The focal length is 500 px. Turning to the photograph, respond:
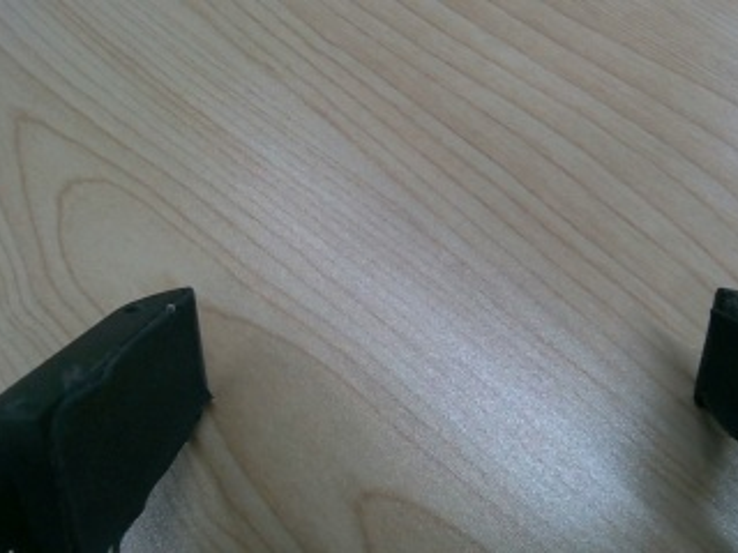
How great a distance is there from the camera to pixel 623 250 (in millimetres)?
106

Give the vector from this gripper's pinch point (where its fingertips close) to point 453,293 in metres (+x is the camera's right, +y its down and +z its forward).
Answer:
(0.001, -0.003, -0.007)

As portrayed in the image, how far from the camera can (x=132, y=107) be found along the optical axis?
0.134m

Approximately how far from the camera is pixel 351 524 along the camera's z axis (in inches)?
3.42

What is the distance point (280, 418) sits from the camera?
0.314ft

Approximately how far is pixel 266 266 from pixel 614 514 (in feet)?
0.271

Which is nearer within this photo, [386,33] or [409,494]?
[409,494]

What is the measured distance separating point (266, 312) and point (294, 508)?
38mm

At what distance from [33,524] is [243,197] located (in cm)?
7.8

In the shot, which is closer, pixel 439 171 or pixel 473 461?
pixel 473 461

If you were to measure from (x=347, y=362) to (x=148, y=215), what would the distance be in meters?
0.059

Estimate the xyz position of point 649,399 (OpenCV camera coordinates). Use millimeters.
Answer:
(53, 24, 92)

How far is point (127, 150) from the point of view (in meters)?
0.128

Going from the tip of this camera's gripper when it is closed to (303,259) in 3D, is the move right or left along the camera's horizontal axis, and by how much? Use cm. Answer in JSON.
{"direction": "left", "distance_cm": 3.1}

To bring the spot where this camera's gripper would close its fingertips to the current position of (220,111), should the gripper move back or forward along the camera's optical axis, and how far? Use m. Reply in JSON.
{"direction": "forward", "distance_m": 0.020}

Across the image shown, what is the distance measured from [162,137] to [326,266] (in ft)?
0.187

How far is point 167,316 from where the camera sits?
0.076 m

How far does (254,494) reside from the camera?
90mm

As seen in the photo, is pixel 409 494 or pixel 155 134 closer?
pixel 409 494

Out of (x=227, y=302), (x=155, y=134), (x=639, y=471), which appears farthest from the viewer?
(x=155, y=134)

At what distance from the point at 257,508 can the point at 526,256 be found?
0.072 metres

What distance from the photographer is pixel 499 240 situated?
10.9cm

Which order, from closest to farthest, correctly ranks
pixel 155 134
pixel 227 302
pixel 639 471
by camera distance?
pixel 639 471 → pixel 227 302 → pixel 155 134

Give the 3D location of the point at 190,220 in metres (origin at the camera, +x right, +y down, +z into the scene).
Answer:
(-0.040, -0.013, 0.117)

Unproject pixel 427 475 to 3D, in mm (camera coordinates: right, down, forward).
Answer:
(11, 36, 89)

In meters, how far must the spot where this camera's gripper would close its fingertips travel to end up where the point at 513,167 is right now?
0.038

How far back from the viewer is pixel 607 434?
0.090 meters
